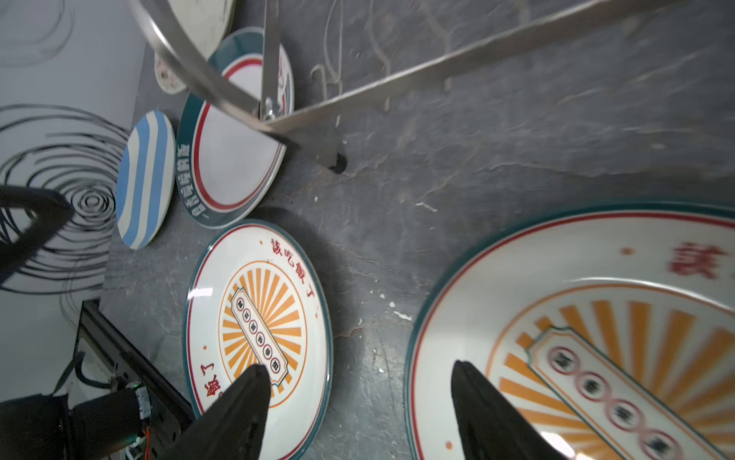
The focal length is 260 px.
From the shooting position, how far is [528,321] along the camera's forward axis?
5.66 inches

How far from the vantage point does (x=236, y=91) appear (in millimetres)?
138

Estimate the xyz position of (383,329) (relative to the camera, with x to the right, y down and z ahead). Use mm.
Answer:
(18, 68, 187)

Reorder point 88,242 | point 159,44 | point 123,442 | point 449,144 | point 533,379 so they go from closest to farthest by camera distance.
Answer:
point 159,44 → point 533,379 → point 449,144 → point 123,442 → point 88,242

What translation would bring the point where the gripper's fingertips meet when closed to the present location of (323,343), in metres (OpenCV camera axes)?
(-0.026, 0.029, 0.096)

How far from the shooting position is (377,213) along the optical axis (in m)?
0.20

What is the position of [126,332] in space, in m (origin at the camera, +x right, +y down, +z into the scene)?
(-0.364, 0.152, 0.401)

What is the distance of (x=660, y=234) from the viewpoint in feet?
0.38

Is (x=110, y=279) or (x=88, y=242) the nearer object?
(x=110, y=279)

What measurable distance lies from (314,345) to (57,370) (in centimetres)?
63.6

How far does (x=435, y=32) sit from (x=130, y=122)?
0.62 metres

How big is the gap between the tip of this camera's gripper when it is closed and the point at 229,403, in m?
0.04

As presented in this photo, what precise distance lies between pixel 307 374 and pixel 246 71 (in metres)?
0.30

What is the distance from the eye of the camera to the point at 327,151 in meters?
0.20

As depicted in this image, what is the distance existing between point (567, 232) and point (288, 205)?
0.21 metres

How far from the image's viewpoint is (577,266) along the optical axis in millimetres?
133

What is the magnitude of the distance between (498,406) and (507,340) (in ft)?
0.31

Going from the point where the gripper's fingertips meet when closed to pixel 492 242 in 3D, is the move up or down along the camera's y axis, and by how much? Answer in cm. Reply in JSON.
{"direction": "up", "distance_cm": 4.3}

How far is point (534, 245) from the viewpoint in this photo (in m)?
0.14

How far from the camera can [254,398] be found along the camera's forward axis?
0.08 m

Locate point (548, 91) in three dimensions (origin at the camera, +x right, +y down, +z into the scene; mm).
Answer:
(111, -75, 150)

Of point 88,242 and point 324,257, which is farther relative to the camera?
point 88,242

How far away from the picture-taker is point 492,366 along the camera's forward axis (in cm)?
14.9

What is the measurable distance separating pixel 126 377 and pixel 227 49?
1.414 ft

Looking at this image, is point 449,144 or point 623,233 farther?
point 449,144

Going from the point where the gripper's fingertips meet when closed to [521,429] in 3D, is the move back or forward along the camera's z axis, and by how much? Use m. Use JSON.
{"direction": "back", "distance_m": 0.033}

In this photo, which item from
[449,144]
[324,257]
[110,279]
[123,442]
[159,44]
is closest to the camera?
[159,44]
